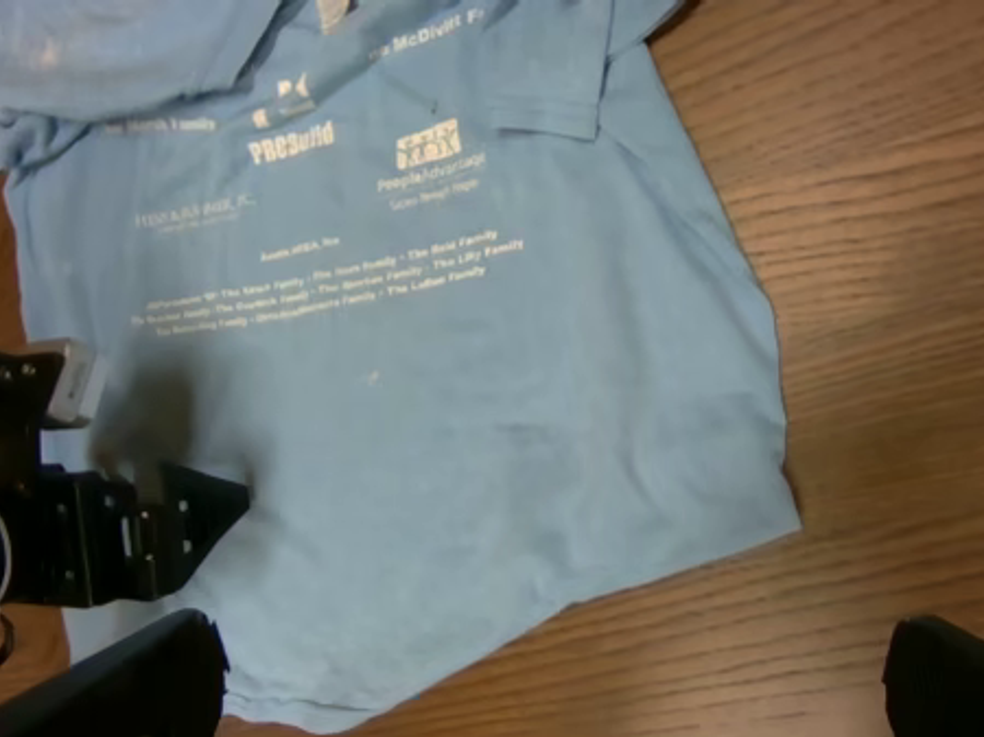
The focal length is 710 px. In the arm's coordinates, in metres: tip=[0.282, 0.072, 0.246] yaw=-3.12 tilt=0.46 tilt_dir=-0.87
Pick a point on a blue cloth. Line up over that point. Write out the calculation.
Blue cloth: pixel (377, 239)
Where the gripper would land: (716, 423)
Offset right in the picture ~ -0.185 m
Offset up in the picture ~ 0.094 m
Picture right, in the arm's axes = (cos(yaw), sin(yaw)) = (cos(-3.12), sin(-3.12)) = (-1.000, -0.022)
Picture up, in the arm's axes = (-sin(yaw), cos(yaw)) = (0.022, -1.000)
Move = offset right * picture right + offset up * picture up = -0.185 * (-1.000, -0.022) + 0.094 * (0.022, -1.000) = (0.187, -0.090) m
New position = tip + move = (0.282, 0.072) + (0.187, -0.090) = (0.469, -0.018) m
Distance to move = sqrt(0.187**2 + (-0.090)**2) = 0.208 m
Lined up before moving (within 0.02 m)? 0.208 >= 0.02, so no
